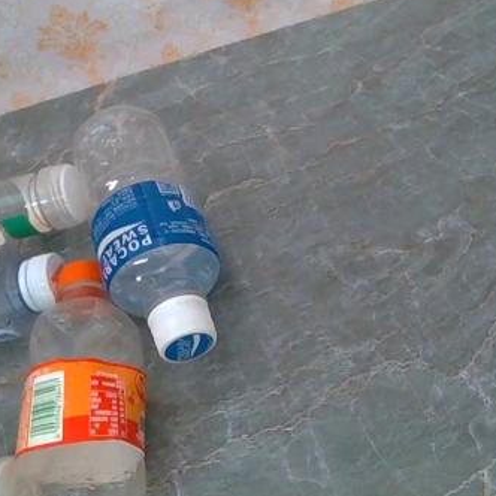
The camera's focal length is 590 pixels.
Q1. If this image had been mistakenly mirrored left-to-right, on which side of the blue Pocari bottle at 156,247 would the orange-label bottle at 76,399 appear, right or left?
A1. Right

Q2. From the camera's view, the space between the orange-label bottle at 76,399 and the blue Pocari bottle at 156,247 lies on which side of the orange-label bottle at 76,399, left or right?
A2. Right

